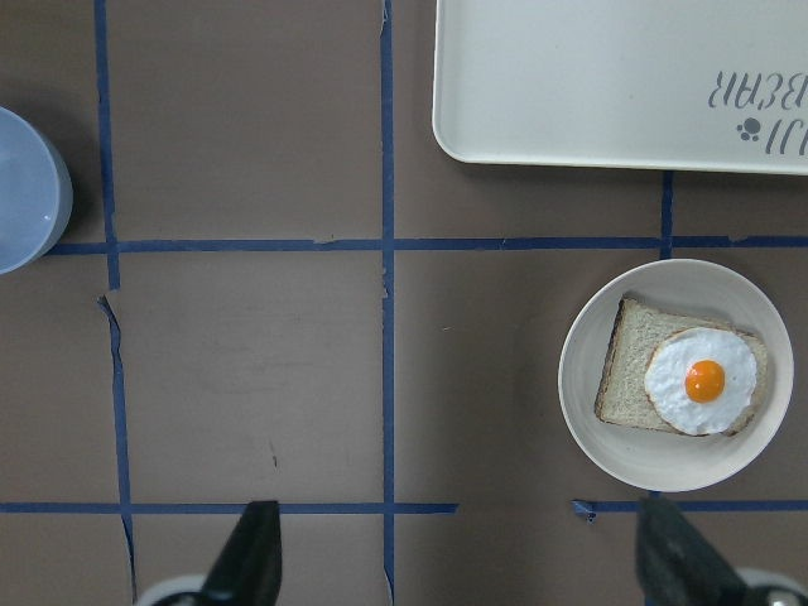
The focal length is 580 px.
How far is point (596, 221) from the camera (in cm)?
50.7
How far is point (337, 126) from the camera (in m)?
0.500
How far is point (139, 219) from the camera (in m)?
0.509
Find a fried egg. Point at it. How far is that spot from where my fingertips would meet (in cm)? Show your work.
Where the fingertips would meet: at (452, 514), depth: about 16.0 cm
Fried egg: at (702, 369), depth: about 48.8 cm
Ahead = object depth - fingertip depth = 48.8 - 16.0 = 32.8 cm
Right of the fingertips: about 23.3 cm
Down from the fingertips: about -0.2 cm
Distance = sqrt(ahead^2 + right^2 + down^2) = sqrt(32.8^2 + 23.3^2 + (-0.2)^2) = 40.2 cm
